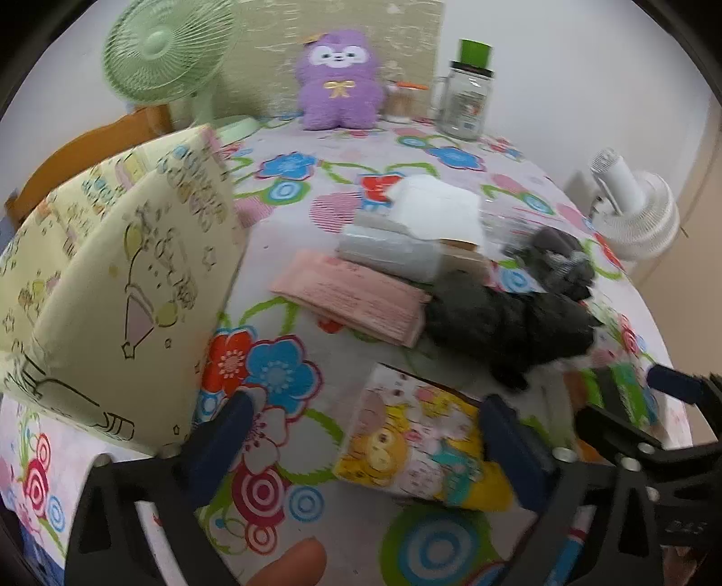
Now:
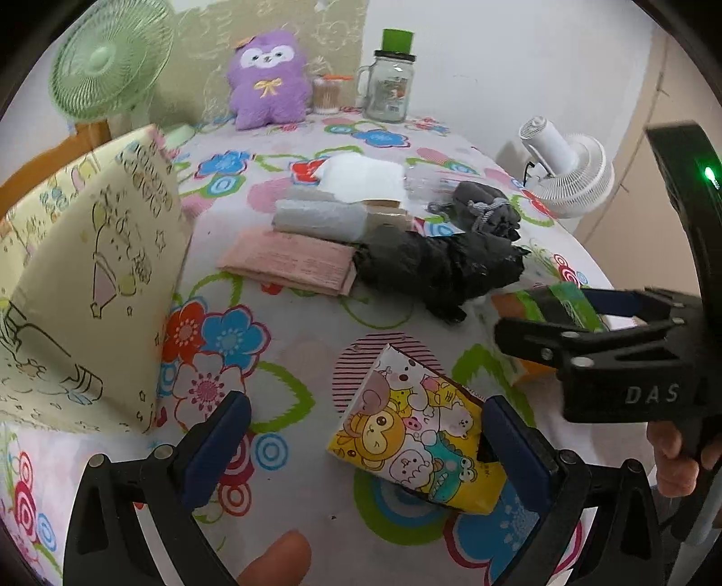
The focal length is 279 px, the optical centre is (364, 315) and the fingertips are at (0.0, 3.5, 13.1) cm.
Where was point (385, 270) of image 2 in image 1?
[458, 336]
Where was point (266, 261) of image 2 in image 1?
[326, 295]
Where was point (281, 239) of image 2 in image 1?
[344, 270]
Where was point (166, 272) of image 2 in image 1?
[213, 292]
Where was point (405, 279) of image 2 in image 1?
[477, 346]
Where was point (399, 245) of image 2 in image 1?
[476, 307]
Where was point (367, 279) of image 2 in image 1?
[436, 337]
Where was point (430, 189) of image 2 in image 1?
[507, 229]
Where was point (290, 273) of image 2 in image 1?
[351, 314]
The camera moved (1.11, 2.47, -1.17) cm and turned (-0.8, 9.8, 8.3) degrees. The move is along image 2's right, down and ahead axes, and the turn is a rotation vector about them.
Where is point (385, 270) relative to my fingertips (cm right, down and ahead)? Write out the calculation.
In image 1: (458, 336)
Lens distortion: small
Without the rotation = (458, 336) rotated by (0.8, -9.8, -8.3) degrees = (409, 321)
Shift in y = 321 − 270 = 51 px
Pixels from centre = 321 − 315 = 6 px
Depth = (focal length × move down − pixels from centre × move ahead) / shift = (279 × 2.47 − 6 × (-1.17)) / 51 = (689.13 − (-7.02)) / 51 = 696.15 / 51 = 13.7 cm
Right of the camera = (x − centre x) × depth / focal length = (385 − 364) × 13.7 / 279 = 1.0 cm
Down from the camera = (y − centre y) × depth / focal length = (270 − 315) × 13.7 / 279 = -2.2 cm
Offset = (right, down, depth) − fingertips = (1.0, -2.2, 13.7) − (0.0, 3.5, 13.1) = (1.0, -5.7, 0.6) cm
Between the fingers? no
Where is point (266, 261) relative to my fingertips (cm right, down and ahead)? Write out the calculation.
In image 1: (326, 295)
Lens distortion: small
Without the rotation = (326, 295) rotated by (0.8, -9.8, -8.3) degrees = (273, 300)
Shift in y = 300 − 261 = 39 px
Pixels from centre = 300 − 315 = -15 px
Depth = (focal length × move down − pixels from centre × move ahead) / shift = (279 × 2.47 − (-15) × (-1.17)) / 39 = (689.13 − 17.55) / 39 = 671.58 / 39 = 17.2 cm
Right of the camera ≈ -6.4 cm
Down from the camera ≈ -3.5 cm
Offset = (right, down, depth) − fingertips = (-6.4, -3.5, 17.2) − (0.0, 3.5, 13.1) = (-6.4, -7.0, 4.1) cm
Between the fingers? no
